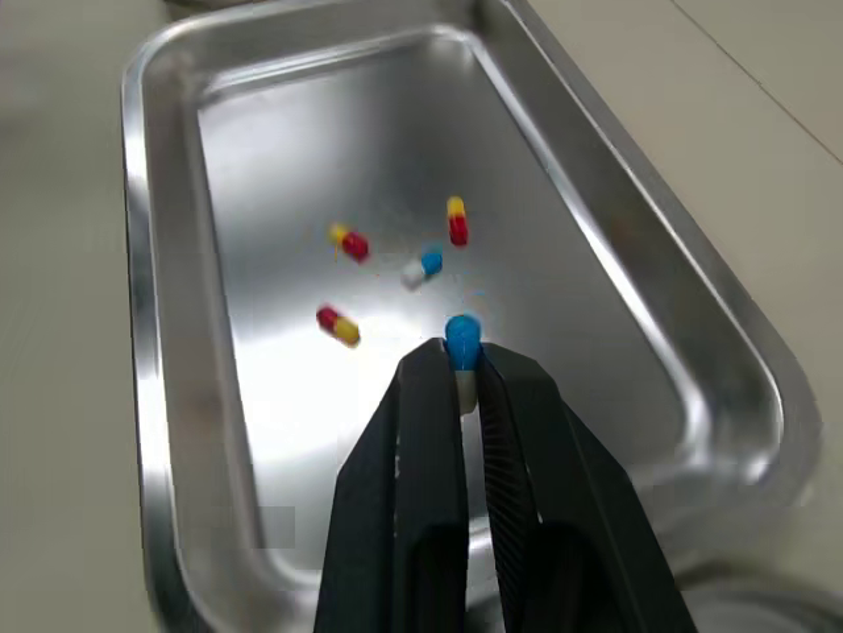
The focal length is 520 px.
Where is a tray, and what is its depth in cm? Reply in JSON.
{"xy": [282, 119], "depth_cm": 27.4}
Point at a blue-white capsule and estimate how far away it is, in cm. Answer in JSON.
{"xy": [426, 267], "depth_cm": 22.3}
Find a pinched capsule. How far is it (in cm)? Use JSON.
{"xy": [457, 224], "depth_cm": 23.3}
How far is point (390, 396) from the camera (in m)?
0.081
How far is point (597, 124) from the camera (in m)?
0.232
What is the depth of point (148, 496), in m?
0.156
